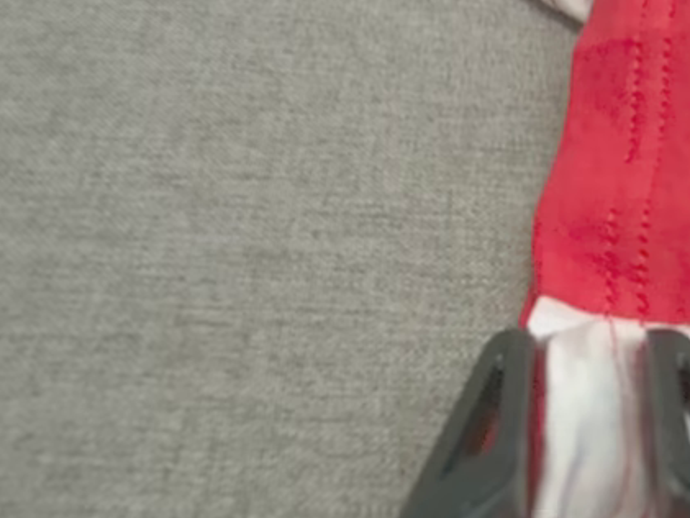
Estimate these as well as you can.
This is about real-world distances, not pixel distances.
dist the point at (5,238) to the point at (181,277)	1 inch.
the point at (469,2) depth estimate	7 inches.
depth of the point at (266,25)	6 inches.
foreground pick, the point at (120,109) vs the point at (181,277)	The point at (181,277).
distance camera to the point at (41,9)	7 inches.
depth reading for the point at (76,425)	5 inches.
